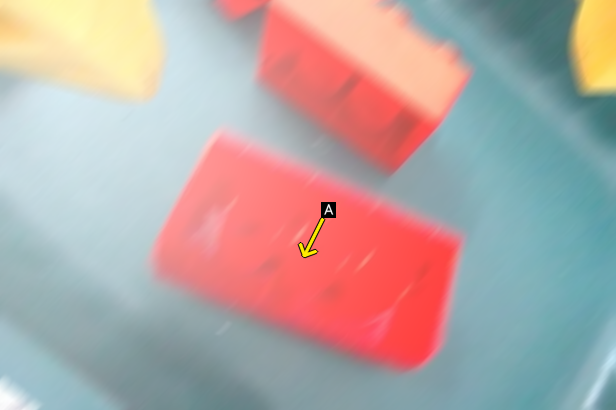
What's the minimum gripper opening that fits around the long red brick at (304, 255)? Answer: approx. 3.3 cm
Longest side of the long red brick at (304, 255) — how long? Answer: approx. 6.4 cm
